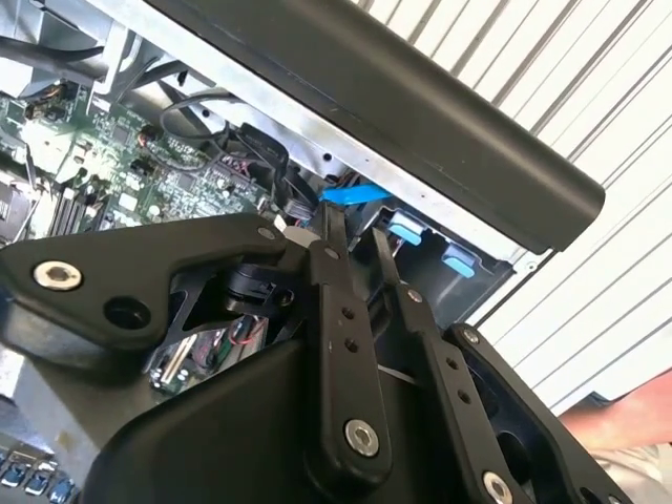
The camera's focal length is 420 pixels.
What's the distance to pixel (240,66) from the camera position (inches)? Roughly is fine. 6
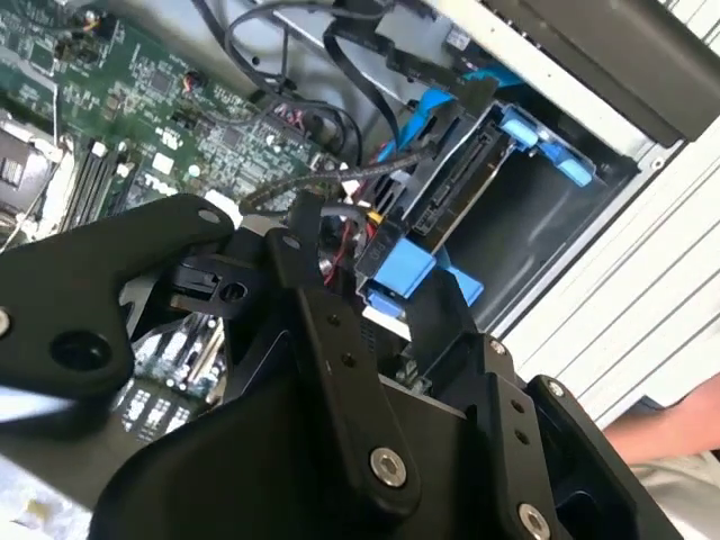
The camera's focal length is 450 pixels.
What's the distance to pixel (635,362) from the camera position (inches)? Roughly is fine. 17
